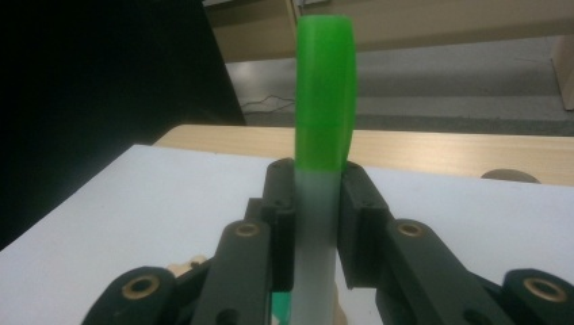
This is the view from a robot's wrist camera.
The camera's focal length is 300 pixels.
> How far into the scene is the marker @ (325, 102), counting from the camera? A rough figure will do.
Approx. 7 centimeters
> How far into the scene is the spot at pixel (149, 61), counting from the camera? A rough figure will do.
Approx. 112 centimeters
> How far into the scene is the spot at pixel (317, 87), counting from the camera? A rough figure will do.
Approx. 7 centimeters
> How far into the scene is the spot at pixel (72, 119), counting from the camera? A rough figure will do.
Approx. 90 centimeters
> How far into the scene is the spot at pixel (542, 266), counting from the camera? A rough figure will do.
Approx. 20 centimeters
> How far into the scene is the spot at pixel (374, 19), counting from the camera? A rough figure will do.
Approx. 137 centimeters
